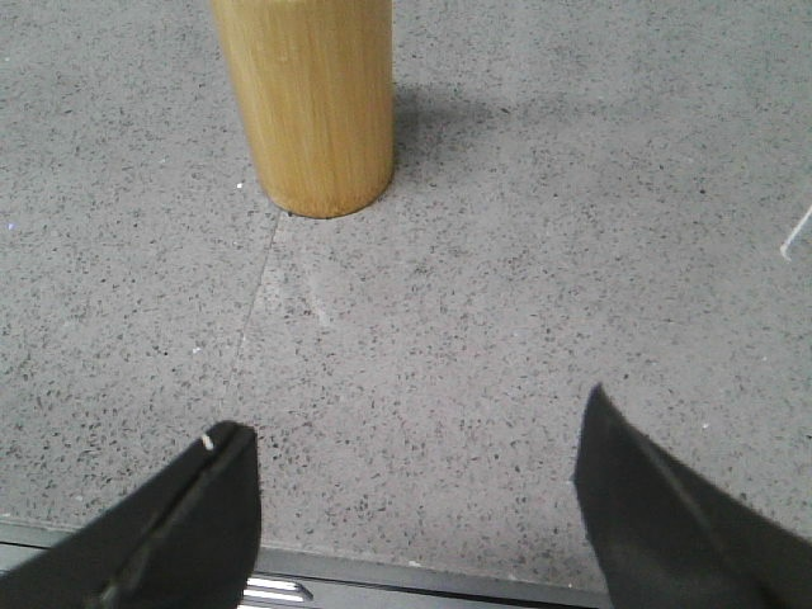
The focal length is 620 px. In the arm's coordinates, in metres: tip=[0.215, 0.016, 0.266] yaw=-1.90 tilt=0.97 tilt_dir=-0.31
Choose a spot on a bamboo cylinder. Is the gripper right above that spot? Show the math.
Bamboo cylinder: at (308, 60)
Where the gripper would land: (431, 602)
Error right in the picture ≈ -0.043 m
Error up in the picture ≈ 0.191 m
Picture right, in the arm's axes = (cos(yaw), sin(yaw)) = (cos(-1.90), sin(-1.90)) = (-0.323, -0.946)
Picture up, in the arm's axes = (-sin(yaw), cos(yaw)) = (0.946, -0.323)
Move = error right * picture right + error up * picture up = -0.043 * (-0.323, -0.946) + 0.191 * (0.946, -0.323) = (0.195, -0.021) m
Target = tip + move = (0.215, 0.016) + (0.195, -0.021) = (0.410, -0.005) m
Length of the move = sqrt(0.195^2 + (-0.021)^2) = 0.196 m
Lined up (within 0.02 m)? 0.196 >= 0.02, so no
